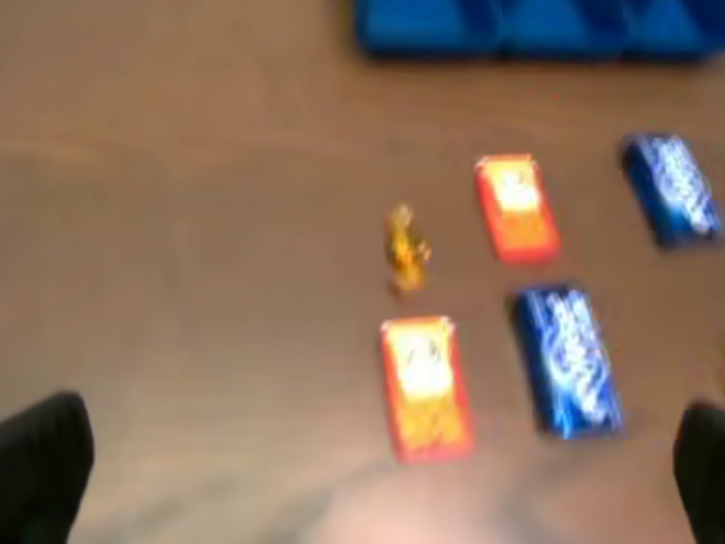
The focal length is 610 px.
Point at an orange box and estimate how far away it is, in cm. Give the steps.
Position in the image: (426, 391)
Endpoints: (420, 318), (435, 458)
Size in pixels = sqrt((435 - 420)**2 + (458 - 318)**2) = 141 px
True size ~ 7.0 cm
Distance = focal length * true size / size in pixels = 610 * 7.0 / 141 = 30.3 cm
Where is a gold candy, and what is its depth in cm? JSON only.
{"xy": [410, 251], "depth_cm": 34.9}
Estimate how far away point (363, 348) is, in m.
0.32
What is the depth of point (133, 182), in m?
0.35
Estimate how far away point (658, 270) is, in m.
0.37
